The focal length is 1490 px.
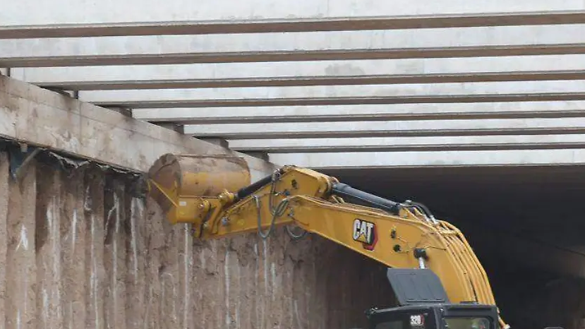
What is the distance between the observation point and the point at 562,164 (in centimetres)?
2246

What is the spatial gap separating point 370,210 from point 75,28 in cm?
384

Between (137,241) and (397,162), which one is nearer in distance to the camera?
(137,241)

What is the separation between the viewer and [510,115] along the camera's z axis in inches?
740

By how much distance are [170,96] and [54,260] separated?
269 cm

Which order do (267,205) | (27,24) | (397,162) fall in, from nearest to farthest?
(27,24) < (267,205) < (397,162)

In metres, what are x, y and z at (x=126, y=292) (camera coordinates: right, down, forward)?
(-2.04, 1.57, 18.28)

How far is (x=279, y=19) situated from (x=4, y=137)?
3377 mm

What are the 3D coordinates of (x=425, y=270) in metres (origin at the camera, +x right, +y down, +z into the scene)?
(1.36, 1.08, 15.20)

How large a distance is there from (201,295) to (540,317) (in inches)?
682

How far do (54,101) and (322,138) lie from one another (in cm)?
473

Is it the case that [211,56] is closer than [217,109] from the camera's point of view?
Yes

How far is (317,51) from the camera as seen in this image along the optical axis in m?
15.6

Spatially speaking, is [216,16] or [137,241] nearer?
[216,16]

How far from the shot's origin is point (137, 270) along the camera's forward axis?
1861 centimetres

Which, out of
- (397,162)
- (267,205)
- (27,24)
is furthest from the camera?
(397,162)

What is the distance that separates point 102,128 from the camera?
58.6 feet

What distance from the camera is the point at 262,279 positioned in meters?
22.3

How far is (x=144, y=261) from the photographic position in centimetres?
1881

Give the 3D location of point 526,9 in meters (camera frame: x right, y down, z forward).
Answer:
(2.20, -1.45, 14.04)

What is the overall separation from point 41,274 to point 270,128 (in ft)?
16.0

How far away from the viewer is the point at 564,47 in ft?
50.0

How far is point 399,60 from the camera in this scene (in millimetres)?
17079
